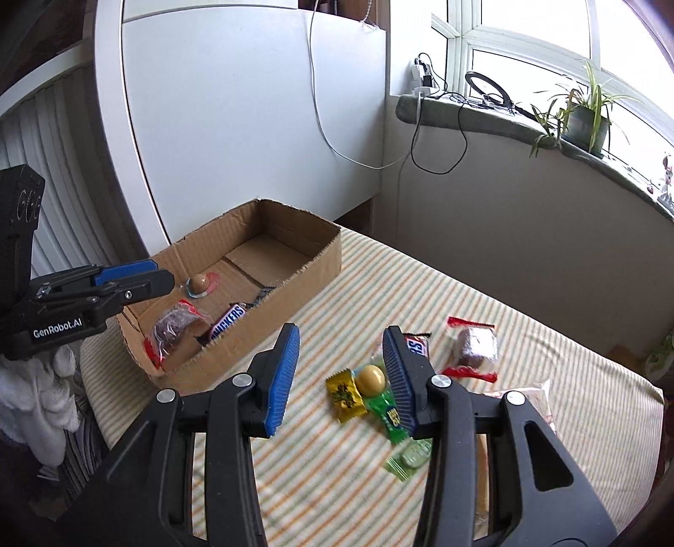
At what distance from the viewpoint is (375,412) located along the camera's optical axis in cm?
19.2

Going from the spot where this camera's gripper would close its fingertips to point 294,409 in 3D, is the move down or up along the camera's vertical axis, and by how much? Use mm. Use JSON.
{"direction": "down", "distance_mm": 88}

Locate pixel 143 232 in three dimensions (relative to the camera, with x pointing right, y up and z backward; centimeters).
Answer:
(-27.7, 4.8, -29.0)

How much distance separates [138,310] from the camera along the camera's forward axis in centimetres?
25.9

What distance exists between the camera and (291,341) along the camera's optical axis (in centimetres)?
10.1

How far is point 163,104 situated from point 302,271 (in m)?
0.297

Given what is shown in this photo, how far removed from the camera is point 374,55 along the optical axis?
0.485 m

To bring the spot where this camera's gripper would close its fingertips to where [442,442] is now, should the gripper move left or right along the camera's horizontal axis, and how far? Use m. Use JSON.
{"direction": "right", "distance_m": 0.025}

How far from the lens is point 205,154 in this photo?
32.9cm

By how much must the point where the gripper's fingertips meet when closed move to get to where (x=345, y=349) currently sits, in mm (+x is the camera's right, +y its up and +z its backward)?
(6, -46, -119)

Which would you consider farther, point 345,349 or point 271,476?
point 345,349

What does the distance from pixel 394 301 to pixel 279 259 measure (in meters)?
0.161

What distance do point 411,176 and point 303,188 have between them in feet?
1.057

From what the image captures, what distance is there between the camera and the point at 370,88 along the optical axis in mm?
534

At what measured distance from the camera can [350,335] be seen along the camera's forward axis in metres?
0.260

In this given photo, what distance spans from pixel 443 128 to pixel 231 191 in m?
0.514

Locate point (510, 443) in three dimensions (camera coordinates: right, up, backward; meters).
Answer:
(0.047, -0.048, -0.046)

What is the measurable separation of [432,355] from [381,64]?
0.673 metres

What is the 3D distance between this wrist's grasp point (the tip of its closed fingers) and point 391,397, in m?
0.113

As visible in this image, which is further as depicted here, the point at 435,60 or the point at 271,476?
the point at 435,60

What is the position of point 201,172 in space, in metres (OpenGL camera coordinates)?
(-0.208, 0.143, -0.339)

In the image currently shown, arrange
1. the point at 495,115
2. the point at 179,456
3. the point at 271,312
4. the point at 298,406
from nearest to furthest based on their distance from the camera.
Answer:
the point at 179,456
the point at 298,406
the point at 271,312
the point at 495,115

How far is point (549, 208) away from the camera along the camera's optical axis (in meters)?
0.449

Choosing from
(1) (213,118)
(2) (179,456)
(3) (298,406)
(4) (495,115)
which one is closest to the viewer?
(2) (179,456)

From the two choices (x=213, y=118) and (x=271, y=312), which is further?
(x=213, y=118)

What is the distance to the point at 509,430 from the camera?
50 mm

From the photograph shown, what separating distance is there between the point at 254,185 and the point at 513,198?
1.888ft
